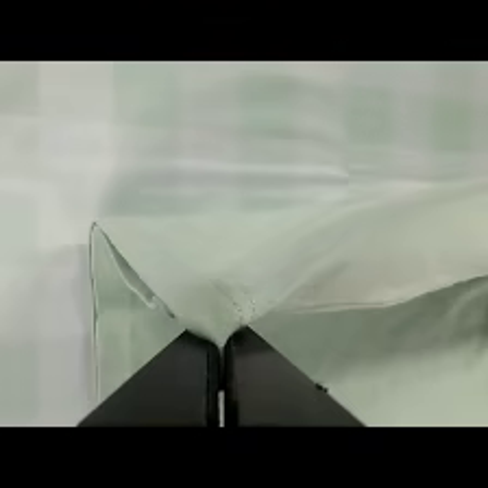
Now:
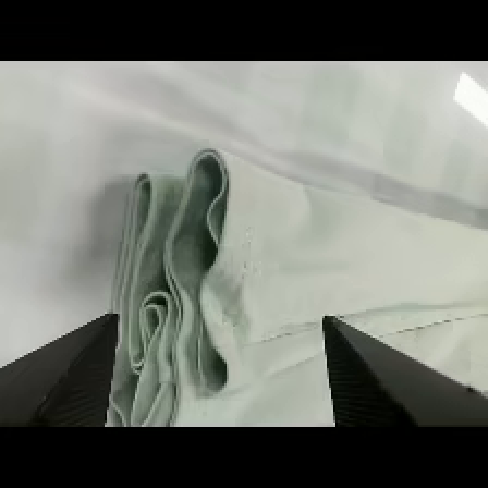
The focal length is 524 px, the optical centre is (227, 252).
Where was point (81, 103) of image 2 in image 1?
[48, 168]
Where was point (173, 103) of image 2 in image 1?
[117, 149]
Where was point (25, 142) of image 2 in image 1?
[16, 202]
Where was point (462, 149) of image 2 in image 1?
[454, 102]
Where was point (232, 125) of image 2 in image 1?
[173, 150]
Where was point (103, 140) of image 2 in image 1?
[70, 187]
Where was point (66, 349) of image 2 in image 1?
on the gripper
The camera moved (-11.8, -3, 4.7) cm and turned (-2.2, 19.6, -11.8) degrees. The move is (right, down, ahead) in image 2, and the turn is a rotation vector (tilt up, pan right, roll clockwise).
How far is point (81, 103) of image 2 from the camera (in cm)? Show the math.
Same point in image 1: (48, 168)
Lens distortion: small
Corrected for the turn = (48, 168) rotated by (2.2, -19.6, 11.8) degrees = (-160, 65)
Parallax in x = -160 - 81 = -241 px
Pixels from centre = -160 - 227 = -387 px
Depth = (focal length × move right - pixels from centre × move ahead) / parallax = (524 × (-11.8) - (-387) × 4.7) / (-241) = (-6183.2 - (-1818.9)) / (-241) = -4364.3 / (-241) = 18.1 cm
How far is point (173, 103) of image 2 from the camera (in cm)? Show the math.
Same point in image 1: (117, 149)
Lens distortion: small
Corrected for the turn = (117, 149) rotated by (2.2, -19.6, 11.8) degrees = (-63, 68)
Parallax in x = -63 - 173 = -236 px
Pixels from centre = -63 - 227 = -290 px
Depth = (focal length × move right - pixels from centre × move ahead) / parallax = (524 × (-11.8) - (-290) × 4.7) / (-236) = (-6183.2 - (-1363)) / (-236) = -4820.2 / (-236) = 20.4 cm
